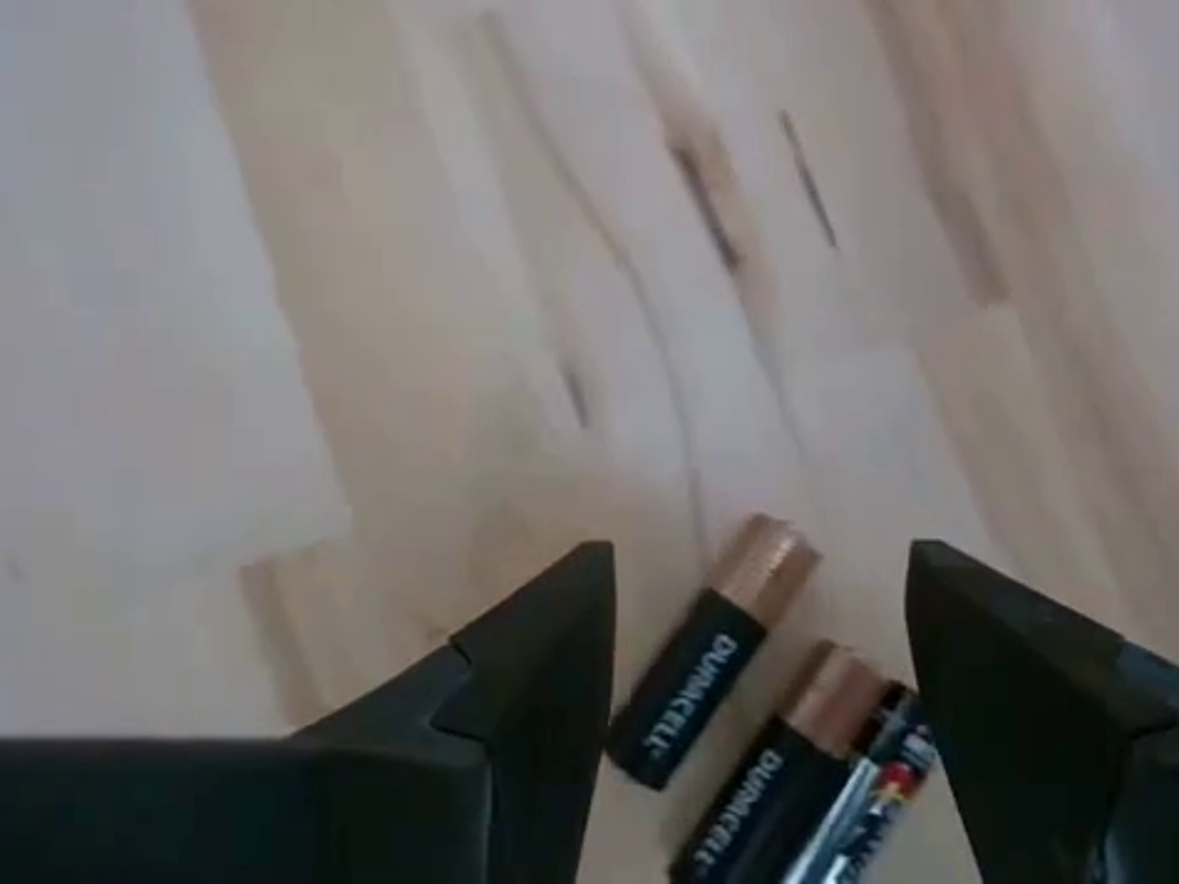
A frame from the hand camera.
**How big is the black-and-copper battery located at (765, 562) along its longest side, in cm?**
Roughly 5.0 centimetres.

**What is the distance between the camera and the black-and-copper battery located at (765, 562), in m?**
Around 0.139 metres.

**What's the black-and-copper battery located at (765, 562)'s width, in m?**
Somewhere near 0.012 metres.

